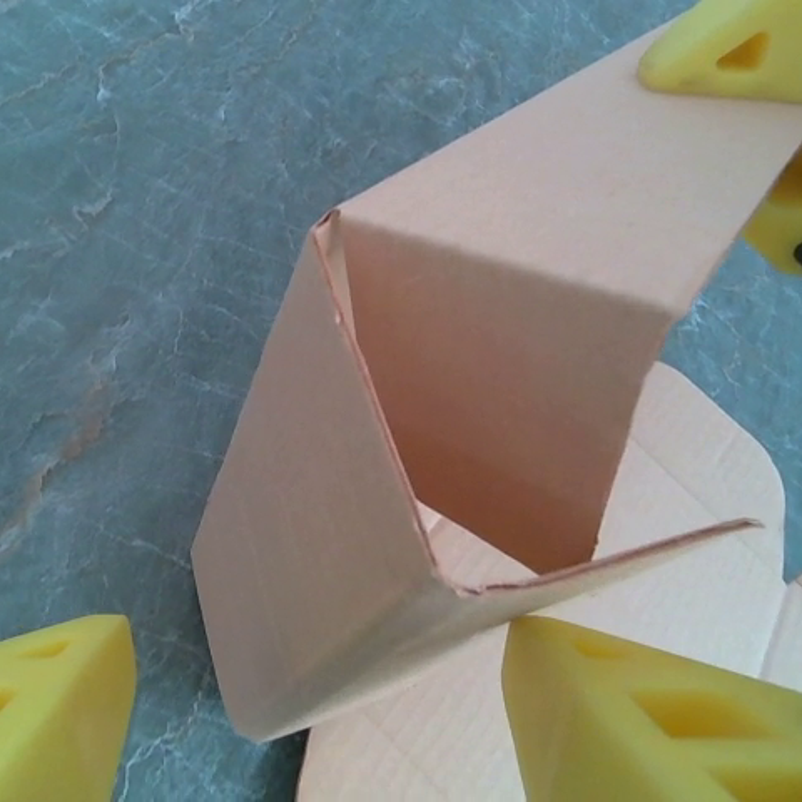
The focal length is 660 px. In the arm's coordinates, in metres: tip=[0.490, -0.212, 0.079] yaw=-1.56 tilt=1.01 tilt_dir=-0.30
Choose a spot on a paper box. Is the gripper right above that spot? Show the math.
Paper box: at (485, 333)
Going straight down, the gripper lands at: (317, 645)
Offset right in the picture ≈ -0.002 m
Offset up in the picture ≈ 0.026 m
Picture right, in the arm's axes = (cos(yaw), sin(yaw)) = (cos(-1.56), sin(-1.56)) = (0.011, -1.000)
Picture up, in the arm's axes = (-sin(yaw), cos(yaw)) = (1.000, 0.011)
Move = offset right × picture right + offset up × picture up = -0.002 × (0.011, -1.000) + 0.026 × (1.000, 0.011) = (0.026, 0.002) m
New position = tip + move = (0.490, -0.212) + (0.026, 0.002) = (0.516, -0.210) m
Length of the move = √(0.026² + 0.002²) = 0.026 m
Lined up (within 0.02 m)? 0.026 ≥ 0.02, so no
